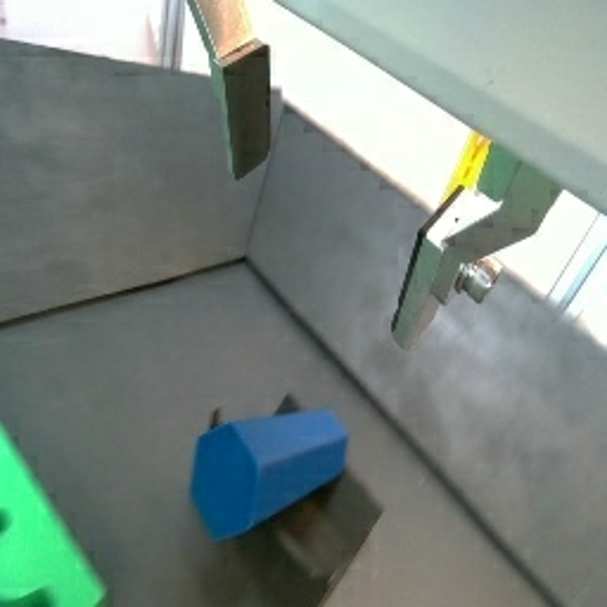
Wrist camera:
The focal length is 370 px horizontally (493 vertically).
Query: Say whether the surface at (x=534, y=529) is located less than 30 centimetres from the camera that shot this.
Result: no
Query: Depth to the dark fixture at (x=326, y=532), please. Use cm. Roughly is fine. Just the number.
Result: 32
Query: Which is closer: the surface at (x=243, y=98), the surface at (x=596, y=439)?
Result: surface at (x=243, y=98)
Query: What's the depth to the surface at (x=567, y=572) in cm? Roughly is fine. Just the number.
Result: 36
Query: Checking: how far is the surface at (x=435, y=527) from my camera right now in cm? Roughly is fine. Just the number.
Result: 37
